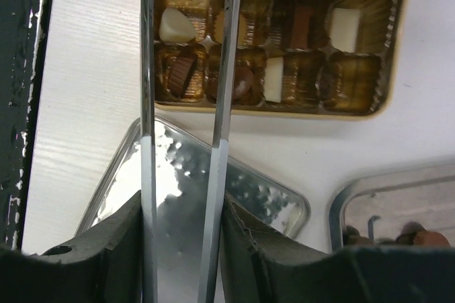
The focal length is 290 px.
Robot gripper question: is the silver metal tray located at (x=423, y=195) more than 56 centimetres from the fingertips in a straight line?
No

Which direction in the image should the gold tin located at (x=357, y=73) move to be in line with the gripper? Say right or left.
left

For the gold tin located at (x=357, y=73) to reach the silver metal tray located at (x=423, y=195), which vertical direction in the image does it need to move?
down

